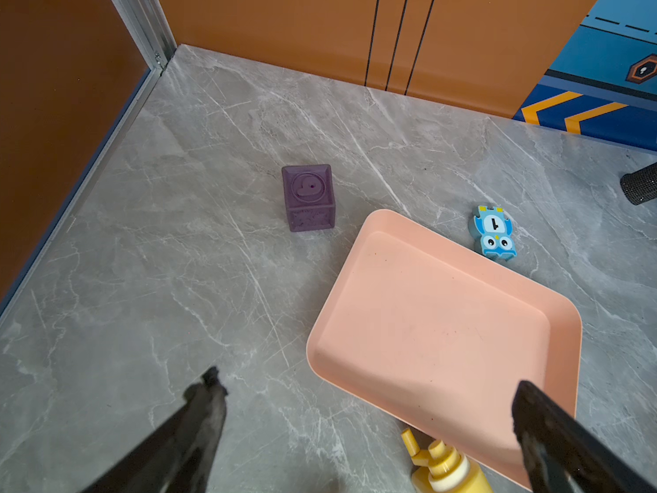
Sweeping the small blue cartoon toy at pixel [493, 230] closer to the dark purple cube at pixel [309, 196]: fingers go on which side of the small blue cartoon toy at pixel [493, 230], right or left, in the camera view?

right

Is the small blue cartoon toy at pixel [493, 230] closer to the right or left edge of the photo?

right

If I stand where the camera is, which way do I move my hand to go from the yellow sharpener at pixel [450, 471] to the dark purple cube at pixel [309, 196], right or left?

left

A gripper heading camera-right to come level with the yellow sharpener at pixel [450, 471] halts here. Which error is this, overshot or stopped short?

stopped short

